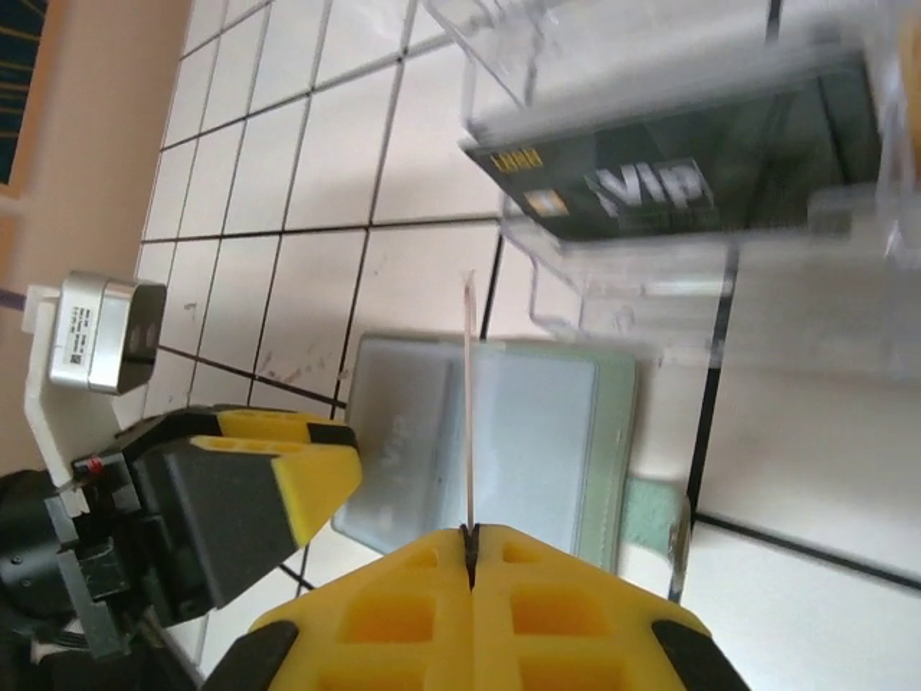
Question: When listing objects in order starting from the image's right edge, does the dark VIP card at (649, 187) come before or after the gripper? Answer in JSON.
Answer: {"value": "before"}

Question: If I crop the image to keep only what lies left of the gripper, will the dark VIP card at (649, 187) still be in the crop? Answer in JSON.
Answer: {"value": "no"}

